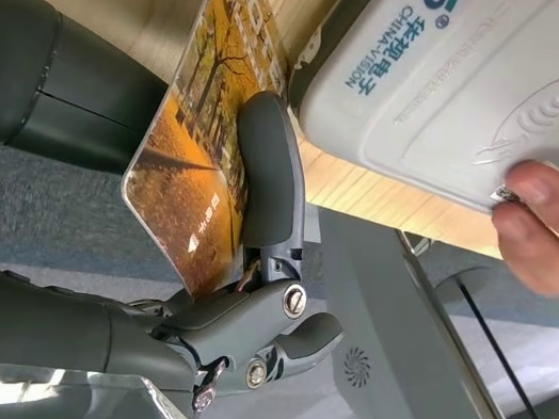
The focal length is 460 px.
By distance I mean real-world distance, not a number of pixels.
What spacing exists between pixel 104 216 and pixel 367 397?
2.744 feet

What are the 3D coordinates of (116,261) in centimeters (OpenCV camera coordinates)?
(-51.9, 16.7, 142.7)

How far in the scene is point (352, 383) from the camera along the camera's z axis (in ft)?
3.549

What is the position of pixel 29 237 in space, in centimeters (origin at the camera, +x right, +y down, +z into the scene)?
(-71.0, 7.9, 125.0)

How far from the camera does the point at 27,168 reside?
1092 millimetres

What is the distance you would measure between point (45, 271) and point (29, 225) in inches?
8.38

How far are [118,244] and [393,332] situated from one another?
0.826m

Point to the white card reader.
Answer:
[489,82]

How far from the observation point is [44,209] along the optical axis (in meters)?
1.196

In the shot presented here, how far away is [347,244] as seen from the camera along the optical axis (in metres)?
1.237

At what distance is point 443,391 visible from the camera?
3.292 ft

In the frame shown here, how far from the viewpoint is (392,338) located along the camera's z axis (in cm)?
106.4

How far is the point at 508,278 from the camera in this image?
2.273 metres

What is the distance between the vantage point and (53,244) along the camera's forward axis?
4.248 ft
